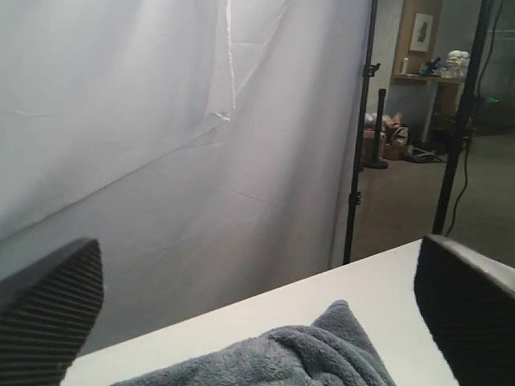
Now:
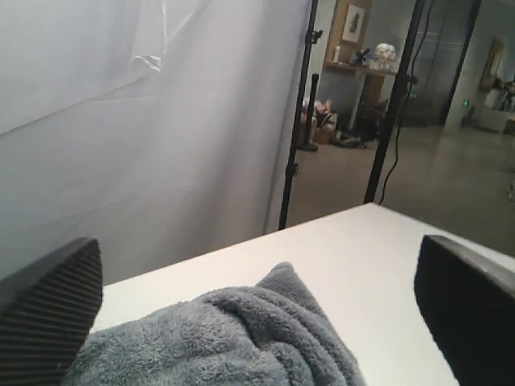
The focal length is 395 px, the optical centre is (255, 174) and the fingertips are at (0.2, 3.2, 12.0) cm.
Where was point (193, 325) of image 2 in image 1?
[260, 357]
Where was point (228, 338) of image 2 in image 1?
[286, 368]
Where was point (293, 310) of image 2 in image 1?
[340, 347]
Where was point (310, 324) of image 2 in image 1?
[354, 359]
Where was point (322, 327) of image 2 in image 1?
[364, 362]
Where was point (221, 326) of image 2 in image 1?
[281, 359]
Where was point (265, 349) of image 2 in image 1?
[316, 378]
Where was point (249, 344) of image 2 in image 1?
[303, 373]
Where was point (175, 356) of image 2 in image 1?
[247, 380]
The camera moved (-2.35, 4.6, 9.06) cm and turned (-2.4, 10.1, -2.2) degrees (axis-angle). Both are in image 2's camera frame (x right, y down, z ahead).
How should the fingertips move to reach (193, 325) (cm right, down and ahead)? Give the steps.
Same point in image 1: (260, 357)
Lens distortion: small, but the point shifts too little to triangulate reliably
Depth ~ 26.6 cm
Right of the camera = (x - centre x) * depth / focal length = (193 - 255) * 26.6 / 395 = -4.2 cm
Down from the camera = (y - centre y) * depth / focal length = (325 - 174) * 26.6 / 395 = 10.2 cm
From the fingertips = (right, down, depth) - fingertips = (-4.2, 10.2, 26.6) - (0.2, 3.2, 12.0) = (-4.4, 7.0, 14.6) cm
Would closing now pinch that exact spot? no
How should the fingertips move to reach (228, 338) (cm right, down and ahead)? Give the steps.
Same point in image 1: (286, 368)
Lens distortion: small
Corrected for the turn = (286, 368) rotated by (2.4, -10.1, 2.2) degrees = (209, 348)
Parallax in x = 209 - 228 = -19 px
Pixels from centre = 209 - 255 = -46 px
Depth = (focal length * move right - pixels from centre * move ahead) / parallax = (395 * (-2.35) - (-46) * 9.06) / (-19) = (-928.25 - (-416.76)) / (-19) = -511.49 / (-19) = 26.9 cm
Right of the camera = (x - centre x) * depth / focal length = (228 - 255) * 26.9 / 395 = -1.8 cm
Down from the camera = (y - centre y) * depth / focal length = (338 - 174) * 26.9 / 395 = 11.2 cm
From the fingertips = (right, down, depth) - fingertips = (-1.8, 11.2, 26.9) - (0.2, 3.2, 12.0) = (-2.0, 8.0, 14.9) cm
Would closing now pinch that exact spot? no
